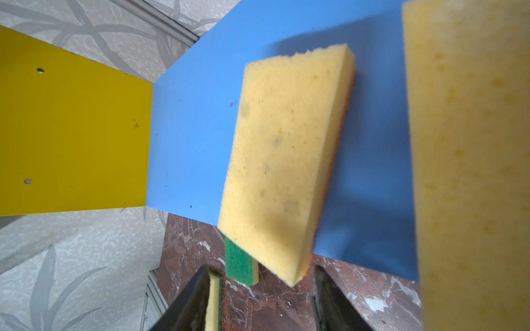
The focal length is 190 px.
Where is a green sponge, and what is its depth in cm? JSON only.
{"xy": [241, 266], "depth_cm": 32.5}
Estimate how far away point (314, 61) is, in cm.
9.4
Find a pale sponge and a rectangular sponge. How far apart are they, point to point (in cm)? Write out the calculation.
Pale sponge: at (297, 90), depth ≈ 10.1 cm
Rectangular sponge: at (466, 39), depth ≈ 5.9 cm
Gap in the image plane ≈ 4.5 cm
Depth gap = 10.1 - 5.9 = 4.2 cm
Straight-line distance = √(gap in the image plane² + depth gap²) = √(4.5² + 4.2²) = 6.2 cm
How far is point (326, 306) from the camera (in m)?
0.07
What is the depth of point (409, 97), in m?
0.07
